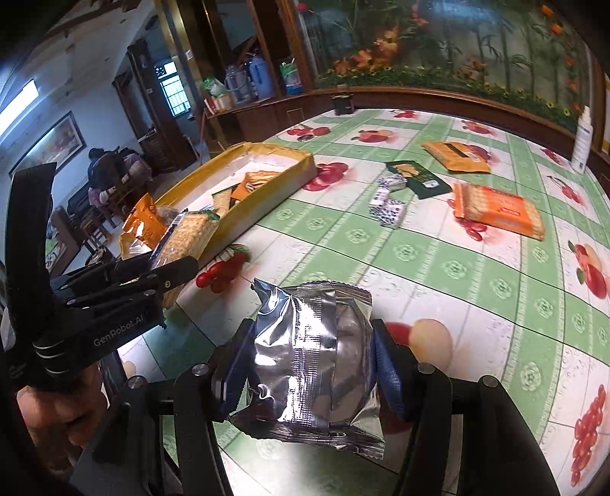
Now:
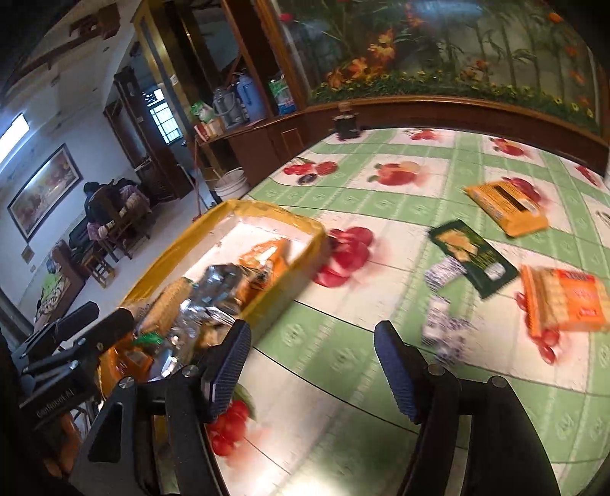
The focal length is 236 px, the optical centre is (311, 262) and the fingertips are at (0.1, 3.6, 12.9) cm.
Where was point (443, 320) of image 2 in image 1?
[384, 197]
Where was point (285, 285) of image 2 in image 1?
[281, 184]
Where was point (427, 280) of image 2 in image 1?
[379, 185]
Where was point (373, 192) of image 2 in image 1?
[352, 145]
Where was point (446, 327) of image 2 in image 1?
[386, 201]
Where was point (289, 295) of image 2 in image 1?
[284, 195]
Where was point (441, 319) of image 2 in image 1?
[383, 196]
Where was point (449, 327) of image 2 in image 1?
[389, 202]
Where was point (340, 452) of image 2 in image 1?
[309, 274]
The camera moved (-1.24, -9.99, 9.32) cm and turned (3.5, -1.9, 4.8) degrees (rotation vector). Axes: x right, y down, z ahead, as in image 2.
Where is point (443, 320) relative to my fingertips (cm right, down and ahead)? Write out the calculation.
Same point in image 1: (384, 197)
Lens distortion: too large to triangulate
Depth by eye ≈ 13.9 cm
Right of the camera ≈ 9.0 cm
Down from the camera ≈ 3.9 cm
Offset = (right, down, depth) − fingertips = (9.0, 3.9, 13.9) − (0.1, 3.6, 12.9) = (8.9, 0.3, 1.0) cm
Between the fingers? no
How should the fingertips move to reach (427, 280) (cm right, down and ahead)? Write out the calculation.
Same point in image 1: (379, 185)
Lens distortion: too large to triangulate
Depth by eye ≈ 17.9 cm
Right of the camera ≈ 9.7 cm
Down from the camera ≈ 1.5 cm
Offset = (right, down, depth) − fingertips = (9.7, 1.5, 17.9) − (0.1, 3.6, 12.9) = (9.6, -2.1, 5.0) cm
Between the fingers? no
